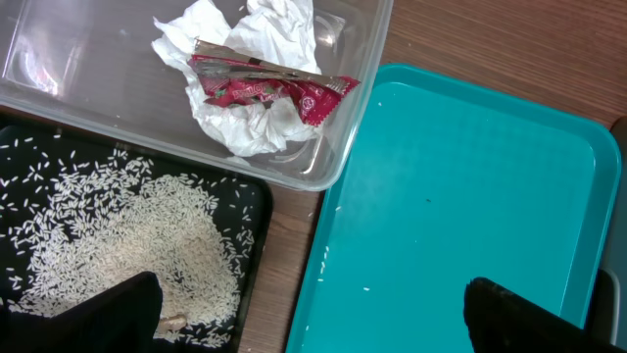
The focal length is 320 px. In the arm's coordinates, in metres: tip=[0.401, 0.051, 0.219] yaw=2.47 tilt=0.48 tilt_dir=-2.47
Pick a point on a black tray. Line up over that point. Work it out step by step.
Black tray: at (94, 146)
Spot straight below the gripper: (286, 213)
Gap right in the image: about -0.180 m
Gap up in the image: about 0.064 m
Image right, in the arm's axes = (cos(yaw), sin(yaw)) = (cos(2.47), sin(2.47)) = (-0.783, 0.622)
Image up, in the arm's axes = (-sin(yaw), cos(yaw)) = (-0.622, -0.783)
Move = gap right * image right + gap up * image up = -0.180 * (-0.783, 0.622) + 0.064 * (-0.622, -0.783) = (0.101, -0.162) m
Goal = tip + move = (0.401, 0.051) + (0.101, -0.162) = (0.502, -0.111) m
Distance to move = sqrt(0.101^2 + (-0.162)^2) = 0.191 m
Lined up to begin with (within 0.02 m)? 0.191 >= 0.02, so no
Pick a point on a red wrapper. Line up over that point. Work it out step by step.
Red wrapper: at (240, 83)
Spot straight below the gripper: (286, 213)
Gap right in the image: about -0.041 m
Gap up in the image: about 0.112 m
Image right, in the arm's axes = (cos(yaw), sin(yaw)) = (cos(2.47), sin(2.47)) = (-0.783, 0.622)
Image up, in the arm's axes = (-sin(yaw), cos(yaw)) = (-0.622, -0.783)
Move = gap right * image right + gap up * image up = -0.041 * (-0.783, 0.622) + 0.112 * (-0.622, -0.783) = (-0.038, -0.113) m
Goal = tip + move = (0.401, 0.051) + (-0.038, -0.113) = (0.363, -0.062) m
Distance to move = sqrt((-0.038)^2 + (-0.113)^2) = 0.119 m
Lined up to begin with (within 0.02 m)? 0.119 >= 0.02, so no
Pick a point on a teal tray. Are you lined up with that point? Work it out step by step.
Teal tray: at (471, 195)
Spot straight below the gripper: (286, 213)
Gap right in the image: about 0.194 m
Gap up in the image: about 0.019 m
Image right, in the arm's axes = (cos(yaw), sin(yaw)) = (cos(2.47), sin(2.47)) = (-0.783, 0.622)
Image up, in the arm's axes = (-sin(yaw), cos(yaw)) = (-0.622, -0.783)
Move = gap right * image right + gap up * image up = 0.194 * (-0.783, 0.622) + 0.019 * (-0.622, -0.783) = (-0.164, 0.106) m
Goal = tip + move = (0.401, 0.051) + (-0.164, 0.106) = (0.237, 0.157) m
Distance to move = sqrt((-0.164)^2 + 0.106^2) = 0.195 m
Lined up (within 0.02 m)? 0.195 >= 0.02, so no
